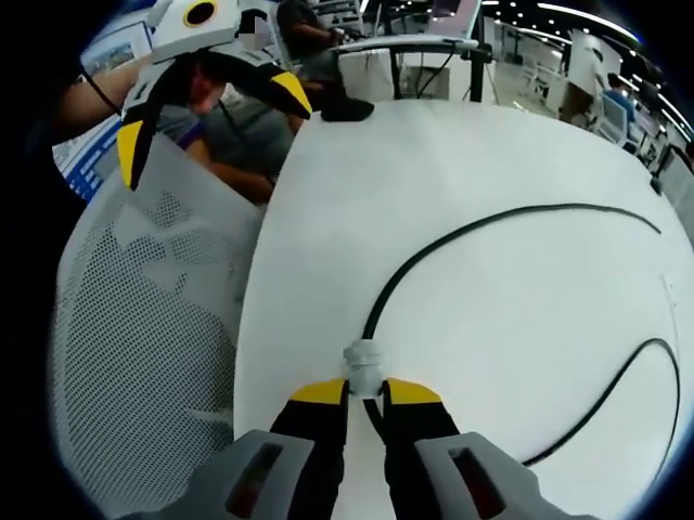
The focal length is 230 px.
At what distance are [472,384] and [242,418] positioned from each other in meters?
0.17

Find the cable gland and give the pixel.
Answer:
[364, 363]

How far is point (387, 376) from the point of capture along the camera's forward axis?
5.44 inches

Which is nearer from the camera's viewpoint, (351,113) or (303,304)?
(303,304)

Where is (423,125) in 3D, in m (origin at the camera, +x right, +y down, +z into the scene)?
(0.105, -0.228, 0.300)

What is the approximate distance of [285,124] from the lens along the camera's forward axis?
56.4cm

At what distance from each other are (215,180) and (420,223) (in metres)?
0.23

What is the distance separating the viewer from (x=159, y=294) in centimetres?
14.9

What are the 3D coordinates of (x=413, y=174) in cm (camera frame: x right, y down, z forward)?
(6.3, -10.5, 23.4)

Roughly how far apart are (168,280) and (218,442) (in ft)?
0.53

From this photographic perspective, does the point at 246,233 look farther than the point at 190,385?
Yes

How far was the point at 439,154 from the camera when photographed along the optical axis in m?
0.25

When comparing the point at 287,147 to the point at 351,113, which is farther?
the point at 287,147

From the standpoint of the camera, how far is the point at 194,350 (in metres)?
0.16

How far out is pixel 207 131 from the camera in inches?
15.20

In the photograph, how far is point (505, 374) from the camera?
122 millimetres

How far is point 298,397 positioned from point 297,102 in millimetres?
194

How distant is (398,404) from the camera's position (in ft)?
0.27
